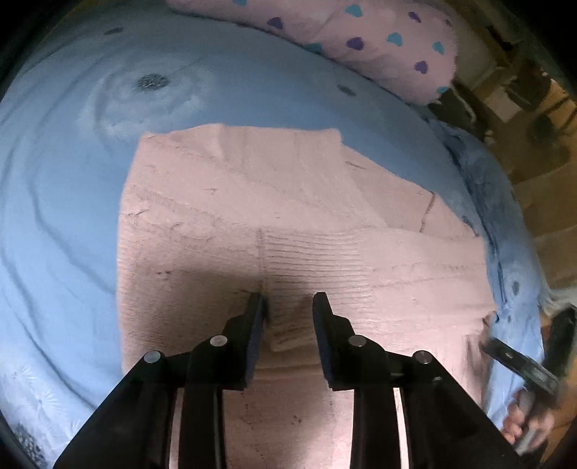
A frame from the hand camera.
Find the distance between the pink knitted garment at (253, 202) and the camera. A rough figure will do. approximately 152 mm
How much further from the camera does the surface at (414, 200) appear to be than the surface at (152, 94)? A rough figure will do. approximately 79 mm
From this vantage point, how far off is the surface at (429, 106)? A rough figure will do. approximately 682 mm
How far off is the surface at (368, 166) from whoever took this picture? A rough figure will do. approximately 250 mm
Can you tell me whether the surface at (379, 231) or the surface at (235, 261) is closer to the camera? the surface at (235, 261)
